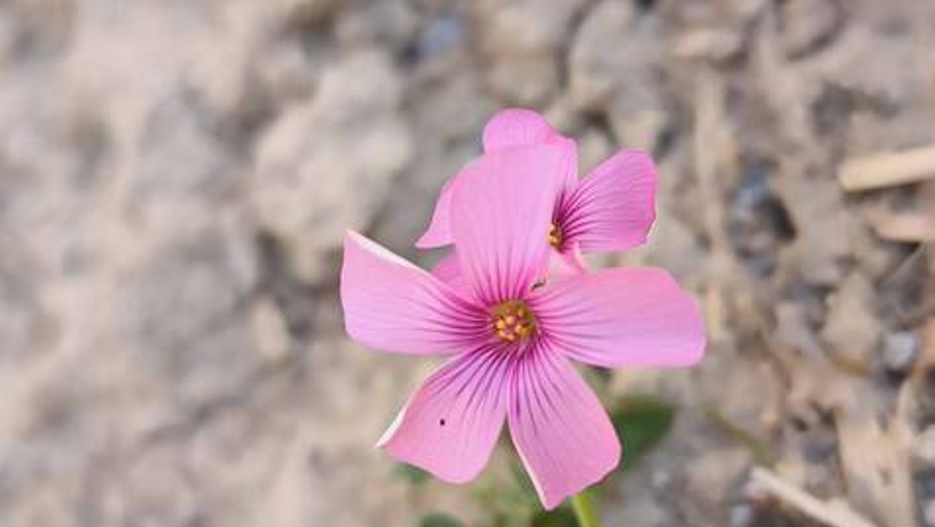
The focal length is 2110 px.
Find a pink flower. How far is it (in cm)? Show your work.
Position in the image: (511, 333)
Endpoints: (358, 234), (617, 463)
Apparent size = √((617 - 358)² + (463 - 234)²) = 346 px
True size ≈ 2.3 cm
Distance from the camera = focal length · true size / apparent size = 2110 · 2.3 / 346 = 14.0 cm
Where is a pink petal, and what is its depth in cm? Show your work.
Position in the image: (621, 319)
Endpoints: (531, 307), (702, 329)
Apparent size = √((702 - 531)² + (329 - 307)²) = 172 px
True size ≈ 1.1 cm
Distance from the camera = focal length · true size / apparent size = 2110 · 1.1 / 172 = 13.5 cm
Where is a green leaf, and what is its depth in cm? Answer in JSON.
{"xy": [641, 425], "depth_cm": 17.7}
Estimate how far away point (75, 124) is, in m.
0.214
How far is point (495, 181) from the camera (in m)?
0.134
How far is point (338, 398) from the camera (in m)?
0.195
